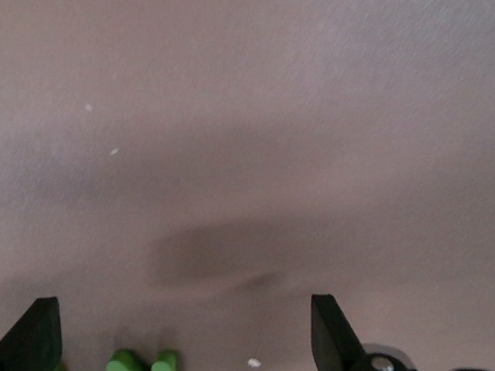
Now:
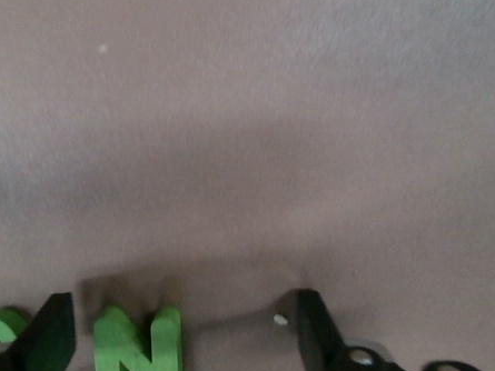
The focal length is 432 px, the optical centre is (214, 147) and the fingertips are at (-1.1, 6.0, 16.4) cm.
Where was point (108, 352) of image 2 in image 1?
out of view
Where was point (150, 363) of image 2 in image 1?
out of view
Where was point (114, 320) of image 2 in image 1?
[122, 362]
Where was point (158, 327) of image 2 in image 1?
[158, 368]
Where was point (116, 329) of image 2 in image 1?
[124, 369]
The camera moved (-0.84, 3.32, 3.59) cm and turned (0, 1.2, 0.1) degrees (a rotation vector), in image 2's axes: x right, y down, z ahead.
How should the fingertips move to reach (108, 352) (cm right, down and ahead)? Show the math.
Same point in image 1: out of view, so can't triangulate
Depth ≈ 14.8 cm
Right of the camera = (x - centre x) × depth / focal length = (108 - 214) × 14.8 / 432 = -3.6 cm
Down from the camera = (y - centre y) × depth / focal length = (352 - 147) × 14.8 / 432 = 7.0 cm
From the fingertips = (right, down, depth) - fingertips = (-3.6, 7.0, 14.8) - (-1.1, 6.0, 16.4) = (-2.5, 1.0, -1.6) cm
If I closed now, would that point be between the fingertips? maybe
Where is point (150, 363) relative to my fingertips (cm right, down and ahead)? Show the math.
Same point in image 1: out of view, so can't triangulate
Depth ≈ 14.8 cm
Right of the camera = (x - centre x) × depth / focal length = (150 - 214) × 14.8 / 432 = -2.2 cm
Down from the camera = (y - centre y) × depth / focal length = (363 - 147) × 14.8 / 432 = 7.4 cm
From the fingertips = (right, down, depth) - fingertips = (-2.2, 7.4, 14.8) - (-1.1, 6.0, 16.4) = (-1.1, 1.4, -1.6) cm
If I closed now, would that point be between the fingertips? maybe
